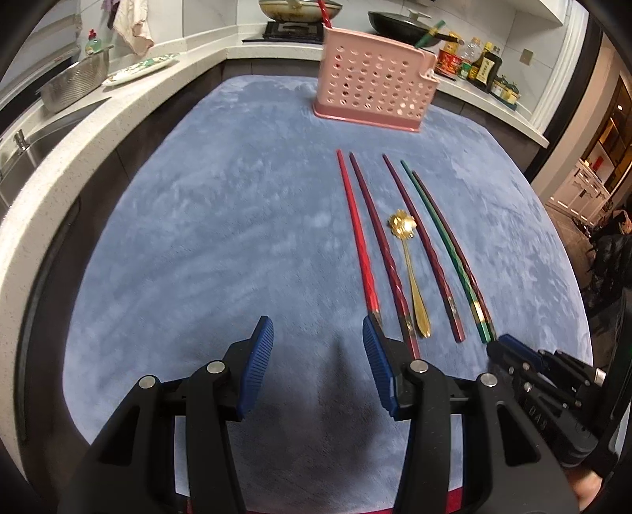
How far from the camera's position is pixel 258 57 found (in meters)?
0.52

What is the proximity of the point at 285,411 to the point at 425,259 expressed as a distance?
0.569 feet

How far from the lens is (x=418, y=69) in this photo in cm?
25.1

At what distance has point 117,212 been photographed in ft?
0.65

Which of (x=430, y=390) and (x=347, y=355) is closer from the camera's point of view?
(x=430, y=390)

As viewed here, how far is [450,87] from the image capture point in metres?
0.56

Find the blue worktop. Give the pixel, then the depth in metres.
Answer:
(221, 237), 0.196 metres

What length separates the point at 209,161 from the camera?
24.7 cm

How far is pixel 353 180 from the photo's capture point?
0.25m

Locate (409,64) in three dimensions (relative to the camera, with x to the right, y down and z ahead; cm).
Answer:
(13.2, -27.1, 24.5)

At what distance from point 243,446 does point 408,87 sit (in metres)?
0.45

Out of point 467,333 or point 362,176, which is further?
point 362,176

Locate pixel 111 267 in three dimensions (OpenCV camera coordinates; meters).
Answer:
(-0.189, 0.010, 0.165)

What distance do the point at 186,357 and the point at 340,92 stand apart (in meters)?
0.36

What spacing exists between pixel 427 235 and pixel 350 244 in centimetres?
8.3

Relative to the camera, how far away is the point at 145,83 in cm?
27.3

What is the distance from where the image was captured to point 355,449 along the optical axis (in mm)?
123

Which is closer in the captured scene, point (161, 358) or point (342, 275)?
point (161, 358)
